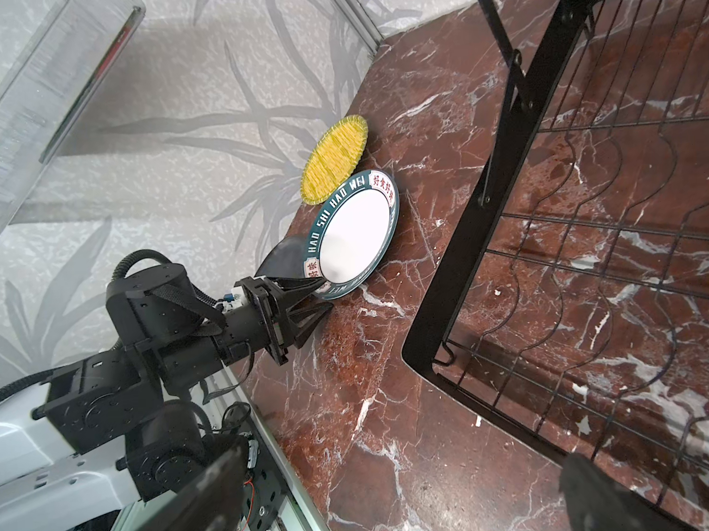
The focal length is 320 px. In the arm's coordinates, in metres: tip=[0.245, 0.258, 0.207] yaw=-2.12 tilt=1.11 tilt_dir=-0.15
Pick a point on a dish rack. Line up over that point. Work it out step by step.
Dish rack: pixel (638, 319)
Going straight down, the gripper lands at: (570, 471)
Error right in the picture ≈ 0.070 m
Error up in the picture ≈ 0.093 m
Picture right, in the arm's axes = (cos(yaw), sin(yaw)) = (cos(-2.12), sin(-2.12)) = (-0.522, -0.853)
Picture up, in the arm's axes = (-sin(yaw), cos(yaw)) = (0.853, -0.522)
Move = error right · picture right + error up · picture up = 0.070 · (-0.522, -0.853) + 0.093 · (0.853, -0.522) = (0.043, -0.108) m
New position = tip + move = (0.245, 0.258) + (0.043, -0.108) = (0.288, 0.150) m
Length of the move = √(0.043² + (-0.108)²) = 0.116 m
Lined up already (within 0.02 m)? 0.116 ≥ 0.02, so no
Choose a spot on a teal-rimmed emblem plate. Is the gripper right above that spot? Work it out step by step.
Teal-rimmed emblem plate: pixel (374, 179)
Going straight down, the gripper lands at: (570, 471)
Error right in the picture ≈ -0.188 m
Error up in the picture ≈ 0.369 m
Picture right, in the arm's axes = (cos(yaw), sin(yaw)) = (cos(-2.12), sin(-2.12)) = (-0.522, -0.853)
Picture up, in the arm's axes = (-sin(yaw), cos(yaw)) = (0.853, -0.522)
Move = error right · picture right + error up · picture up = -0.188 · (-0.522, -0.853) + 0.369 · (0.853, -0.522) = (0.413, -0.032) m
New position = tip + move = (0.245, 0.258) + (0.413, -0.032) = (0.658, 0.226) m
Length of the move = √(0.413² + (-0.032)²) = 0.414 m
Lined up (within 0.02 m)? 0.414 ≥ 0.02, so no
